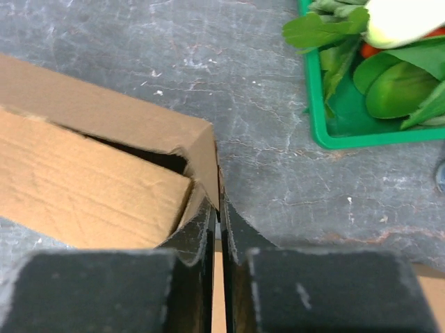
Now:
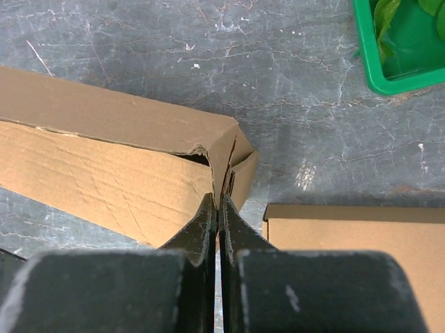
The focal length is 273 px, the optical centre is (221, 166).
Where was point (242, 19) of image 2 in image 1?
[210, 60]
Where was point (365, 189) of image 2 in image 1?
[301, 233]
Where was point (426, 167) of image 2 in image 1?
[352, 219]
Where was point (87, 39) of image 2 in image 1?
[47, 42]
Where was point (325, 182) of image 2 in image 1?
[266, 222]
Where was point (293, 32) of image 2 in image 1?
[254, 82]
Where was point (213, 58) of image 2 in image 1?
[177, 89]
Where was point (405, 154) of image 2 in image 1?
[337, 205]
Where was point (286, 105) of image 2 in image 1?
[240, 145]
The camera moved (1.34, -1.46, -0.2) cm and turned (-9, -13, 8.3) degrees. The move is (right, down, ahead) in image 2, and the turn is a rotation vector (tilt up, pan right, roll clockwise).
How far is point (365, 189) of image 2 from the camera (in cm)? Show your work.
In image 1: (301, 233)
Lens distortion: small
With the camera's turn undone = (301, 233) rotated by (9, 13, -8.3) degrees = (378, 176)
Shift in x = 378 - 365 = 13 px
Pixels from centre = 378 - 221 = 157 px
Depth = (focal length · move right - pixels from centre · move ahead) / shift = (273 · 1.34 - 157 · (-0.2)) / 13 = (365.82 - (-31.4)) / 13 = 397.22 / 13 = 30.6 cm
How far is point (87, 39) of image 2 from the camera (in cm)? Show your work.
In image 1: (47, 42)
Lens distortion: small
With the camera's turn undone = (47, 42) rotated by (9, 13, -8.3) degrees = (97, 27)
Shift in y = 27 - 39 = -12 px
Pixels from centre = 27 - 166 = -139 px
Depth = (focal length · move down - pixels from centre · move ahead) / shift = (273 · (-1.46) - (-139) · (-0.2)) / (-12) = (-398.58 - 27.8) / (-12) = -426.38 / (-12) = 35.5 cm
